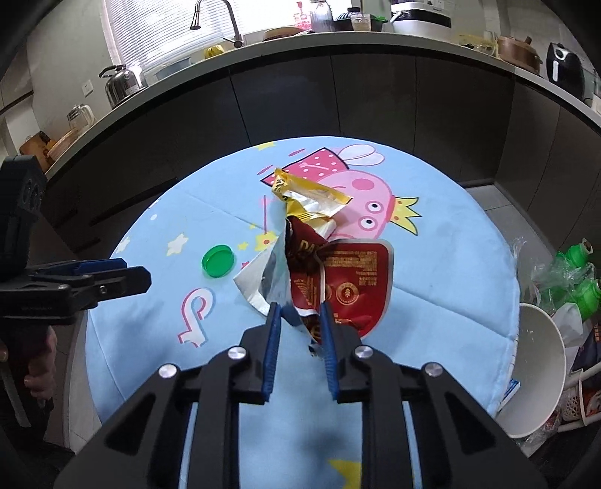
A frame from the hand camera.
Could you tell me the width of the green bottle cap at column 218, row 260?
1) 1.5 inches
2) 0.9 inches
1) 1.5 inches
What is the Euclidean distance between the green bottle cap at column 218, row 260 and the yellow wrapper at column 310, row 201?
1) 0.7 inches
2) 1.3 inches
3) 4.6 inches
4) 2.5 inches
3) 4.6 inches
